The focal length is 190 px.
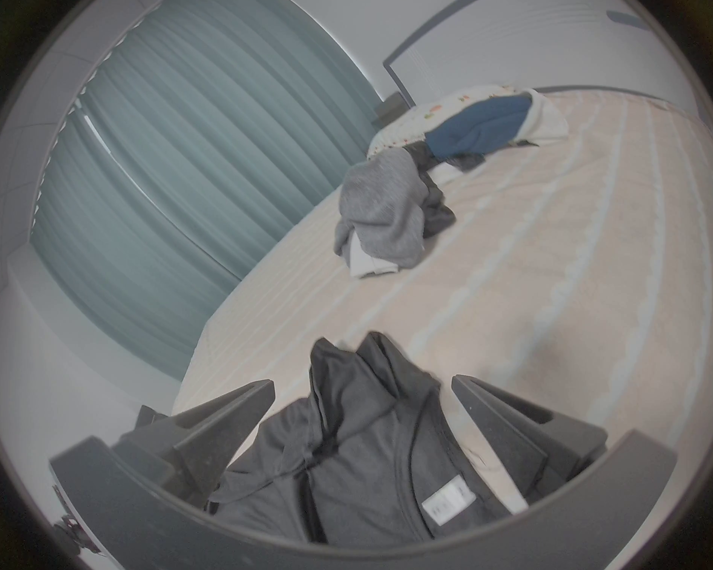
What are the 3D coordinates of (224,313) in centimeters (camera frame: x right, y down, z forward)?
(-68.8, 14.8, 89.0)

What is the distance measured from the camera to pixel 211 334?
0.823 meters

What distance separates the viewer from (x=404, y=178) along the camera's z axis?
0.778 feet

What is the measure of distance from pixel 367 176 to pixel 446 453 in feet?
1.079

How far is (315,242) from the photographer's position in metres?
0.580

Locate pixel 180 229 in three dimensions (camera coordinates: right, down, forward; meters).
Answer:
(-1.258, -0.396, 1.070)

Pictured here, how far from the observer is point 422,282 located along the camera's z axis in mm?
224

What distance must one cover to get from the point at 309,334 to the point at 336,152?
1.339 m

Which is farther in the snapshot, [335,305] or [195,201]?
[195,201]

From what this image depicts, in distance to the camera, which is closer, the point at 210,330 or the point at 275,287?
the point at 275,287

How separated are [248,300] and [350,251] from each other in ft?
1.792

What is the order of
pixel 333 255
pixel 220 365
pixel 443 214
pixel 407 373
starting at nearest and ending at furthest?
1. pixel 407 373
2. pixel 443 214
3. pixel 333 255
4. pixel 220 365

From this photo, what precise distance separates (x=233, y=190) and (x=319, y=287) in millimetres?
1220

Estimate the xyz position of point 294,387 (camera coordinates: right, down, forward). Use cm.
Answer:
(-8.5, 14.0, 24.3)

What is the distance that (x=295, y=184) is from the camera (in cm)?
120.9

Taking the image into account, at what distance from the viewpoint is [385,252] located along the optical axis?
9.36 inches

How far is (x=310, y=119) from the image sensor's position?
3.398 feet

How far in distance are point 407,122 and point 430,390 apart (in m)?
0.890

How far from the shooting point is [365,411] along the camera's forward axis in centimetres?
15.8

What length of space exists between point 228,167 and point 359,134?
0.957 m

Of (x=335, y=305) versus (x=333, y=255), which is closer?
(x=335, y=305)

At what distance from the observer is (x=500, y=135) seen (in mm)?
254

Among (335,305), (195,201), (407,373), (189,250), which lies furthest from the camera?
(189,250)
